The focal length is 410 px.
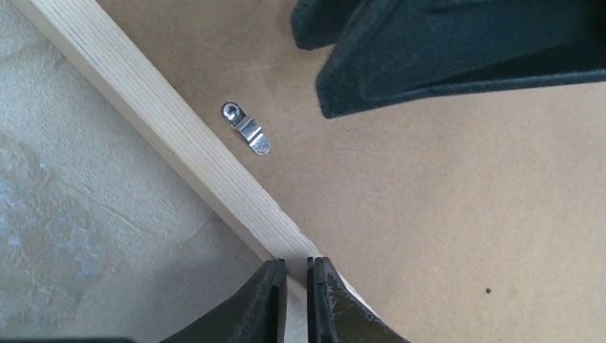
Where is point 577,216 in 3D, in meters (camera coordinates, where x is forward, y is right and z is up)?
(0.255, 0.178, -0.029)

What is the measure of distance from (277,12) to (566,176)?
207 millimetres

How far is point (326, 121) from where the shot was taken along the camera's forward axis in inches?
6.76

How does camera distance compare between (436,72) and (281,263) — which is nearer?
(436,72)

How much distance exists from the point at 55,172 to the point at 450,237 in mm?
171

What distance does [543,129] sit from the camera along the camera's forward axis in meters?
0.242

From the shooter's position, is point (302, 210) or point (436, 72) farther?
point (302, 210)

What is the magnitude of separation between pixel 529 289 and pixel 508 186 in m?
0.064

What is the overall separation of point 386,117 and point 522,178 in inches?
4.04

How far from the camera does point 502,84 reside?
0.102 m

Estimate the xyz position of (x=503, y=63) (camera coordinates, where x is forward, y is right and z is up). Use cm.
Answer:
(10.5, 5.2, 2.8)

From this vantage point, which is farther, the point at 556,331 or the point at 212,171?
the point at 556,331

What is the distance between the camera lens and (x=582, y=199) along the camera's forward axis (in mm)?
259

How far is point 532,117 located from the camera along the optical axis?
237 millimetres

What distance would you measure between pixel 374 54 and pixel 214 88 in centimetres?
7.0

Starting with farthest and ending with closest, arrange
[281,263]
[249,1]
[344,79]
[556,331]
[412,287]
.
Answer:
[556,331] > [412,287] > [249,1] > [281,263] > [344,79]

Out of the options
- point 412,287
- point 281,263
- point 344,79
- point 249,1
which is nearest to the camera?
point 344,79

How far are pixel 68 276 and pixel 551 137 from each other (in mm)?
260

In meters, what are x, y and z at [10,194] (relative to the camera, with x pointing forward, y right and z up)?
(0.127, -0.089, -0.007)

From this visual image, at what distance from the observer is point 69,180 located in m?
0.134

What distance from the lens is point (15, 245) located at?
0.414 ft

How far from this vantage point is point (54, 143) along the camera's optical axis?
0.133 meters

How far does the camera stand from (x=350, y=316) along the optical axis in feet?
0.282
